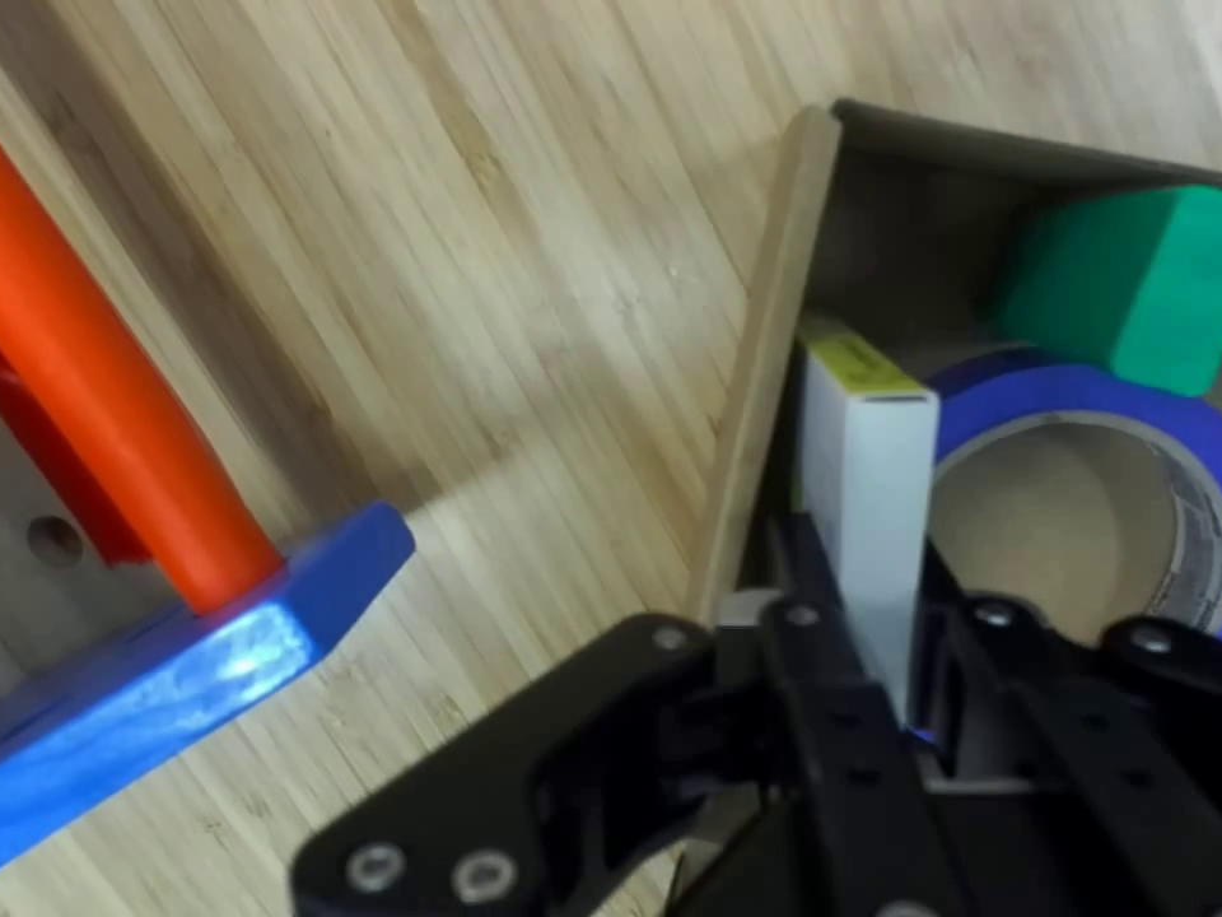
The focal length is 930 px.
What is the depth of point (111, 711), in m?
0.163
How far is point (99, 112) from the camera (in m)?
0.227
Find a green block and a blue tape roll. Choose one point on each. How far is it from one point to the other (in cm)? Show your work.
Green block: pixel (1137, 265), depth ≈ 16.4 cm
Blue tape roll: pixel (1013, 392), depth ≈ 20.5 cm
Offset across the image ≈ 2.0 cm
Depth offset = 20.5 - 16.4 = 4.1 cm
Total distance = √(offset across the image² + depth offset²) = √(2.0² + 4.1²) = 4.6 cm
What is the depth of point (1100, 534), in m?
0.240
